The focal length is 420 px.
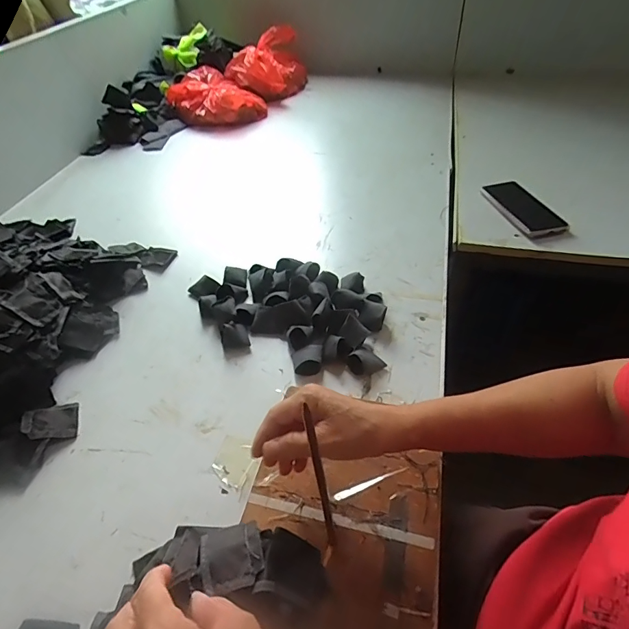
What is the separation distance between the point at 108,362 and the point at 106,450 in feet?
0.441

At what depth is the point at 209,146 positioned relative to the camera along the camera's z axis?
1.026 metres

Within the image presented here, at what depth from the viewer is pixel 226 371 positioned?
53.1cm

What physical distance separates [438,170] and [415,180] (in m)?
0.048

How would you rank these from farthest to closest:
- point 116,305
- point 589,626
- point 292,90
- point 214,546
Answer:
point 292,90 → point 116,305 → point 214,546 → point 589,626

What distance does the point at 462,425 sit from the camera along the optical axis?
34.7 cm

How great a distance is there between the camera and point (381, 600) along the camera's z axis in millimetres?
345

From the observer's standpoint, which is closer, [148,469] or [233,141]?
[148,469]

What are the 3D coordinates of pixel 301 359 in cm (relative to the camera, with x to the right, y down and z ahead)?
(-1.7, 5.7, 52.3)

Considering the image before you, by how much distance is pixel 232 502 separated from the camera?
0.416 metres

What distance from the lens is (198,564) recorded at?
336 mm

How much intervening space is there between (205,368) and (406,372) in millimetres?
256

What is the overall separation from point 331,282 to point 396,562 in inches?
14.44

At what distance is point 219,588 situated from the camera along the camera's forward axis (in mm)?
314

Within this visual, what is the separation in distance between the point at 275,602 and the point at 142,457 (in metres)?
0.217

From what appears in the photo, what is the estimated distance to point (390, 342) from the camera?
21.51 inches

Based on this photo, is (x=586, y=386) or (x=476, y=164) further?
(x=476, y=164)

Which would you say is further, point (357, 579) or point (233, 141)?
point (233, 141)

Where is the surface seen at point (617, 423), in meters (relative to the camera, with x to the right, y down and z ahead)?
(0.257, 0.093, 0.353)

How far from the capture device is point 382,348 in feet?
1.769

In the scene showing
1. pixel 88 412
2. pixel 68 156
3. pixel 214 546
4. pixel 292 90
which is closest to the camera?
pixel 214 546

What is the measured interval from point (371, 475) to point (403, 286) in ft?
0.965

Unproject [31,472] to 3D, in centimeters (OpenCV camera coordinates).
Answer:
(-30.3, 16.9, 44.4)
